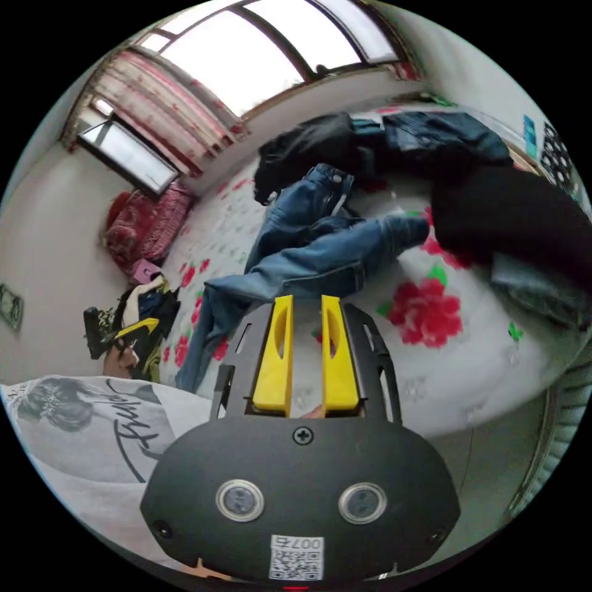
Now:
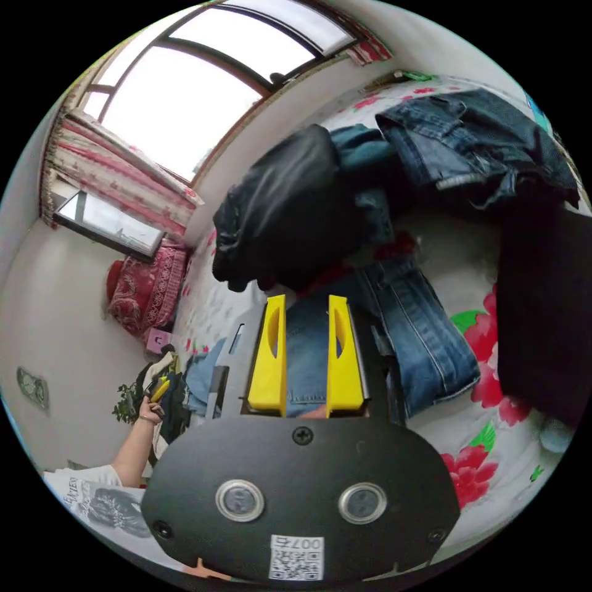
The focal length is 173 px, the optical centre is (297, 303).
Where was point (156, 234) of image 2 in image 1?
[169, 175]
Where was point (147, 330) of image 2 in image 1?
[137, 261]
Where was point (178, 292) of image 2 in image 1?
[176, 232]
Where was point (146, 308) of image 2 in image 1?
[142, 240]
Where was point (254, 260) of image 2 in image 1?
[291, 169]
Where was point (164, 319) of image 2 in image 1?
[158, 253]
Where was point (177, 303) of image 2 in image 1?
[173, 241]
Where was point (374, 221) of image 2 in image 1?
[365, 160]
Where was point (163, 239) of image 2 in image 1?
[172, 182]
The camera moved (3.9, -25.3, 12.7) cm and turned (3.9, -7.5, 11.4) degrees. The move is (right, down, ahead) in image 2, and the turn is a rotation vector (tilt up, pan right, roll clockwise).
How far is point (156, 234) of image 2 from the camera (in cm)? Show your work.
In image 1: (169, 175)
Lens distortion: too large to triangulate
Depth ≈ 136.4 cm
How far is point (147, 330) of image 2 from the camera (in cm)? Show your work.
In image 1: (137, 261)
Lens distortion: too large to triangulate
Depth ≈ 118.7 cm
